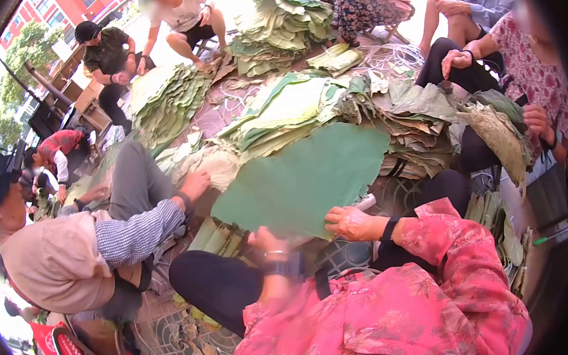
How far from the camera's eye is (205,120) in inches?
42.99

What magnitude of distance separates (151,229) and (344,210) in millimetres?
467

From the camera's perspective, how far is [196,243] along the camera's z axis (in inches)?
28.02

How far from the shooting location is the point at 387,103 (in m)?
0.571

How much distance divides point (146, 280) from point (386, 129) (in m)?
0.888

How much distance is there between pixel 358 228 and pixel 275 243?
0.197 meters

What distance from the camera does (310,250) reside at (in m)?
0.707

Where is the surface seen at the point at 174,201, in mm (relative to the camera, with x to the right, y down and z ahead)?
(-300, 68, 505)

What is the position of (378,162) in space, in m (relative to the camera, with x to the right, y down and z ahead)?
(0.276, -0.044, 0.547)

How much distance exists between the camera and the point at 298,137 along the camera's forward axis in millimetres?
666

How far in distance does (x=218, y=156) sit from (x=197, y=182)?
30.1 cm

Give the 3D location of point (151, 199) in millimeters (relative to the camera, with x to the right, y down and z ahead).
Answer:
(-480, 81, 629)

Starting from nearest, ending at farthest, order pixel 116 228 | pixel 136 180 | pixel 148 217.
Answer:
pixel 116 228 → pixel 148 217 → pixel 136 180

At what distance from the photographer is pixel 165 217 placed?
0.446 m

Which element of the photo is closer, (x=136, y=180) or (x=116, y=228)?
(x=116, y=228)

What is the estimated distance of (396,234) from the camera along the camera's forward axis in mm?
360

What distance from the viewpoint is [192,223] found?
836 millimetres

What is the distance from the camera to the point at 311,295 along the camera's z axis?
14.50 inches

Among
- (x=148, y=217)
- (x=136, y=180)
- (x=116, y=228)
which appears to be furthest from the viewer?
(x=136, y=180)

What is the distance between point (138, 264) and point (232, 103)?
37.32 inches

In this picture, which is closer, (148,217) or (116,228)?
(116,228)

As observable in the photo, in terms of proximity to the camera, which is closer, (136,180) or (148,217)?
(148,217)

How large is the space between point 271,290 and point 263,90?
3.257ft
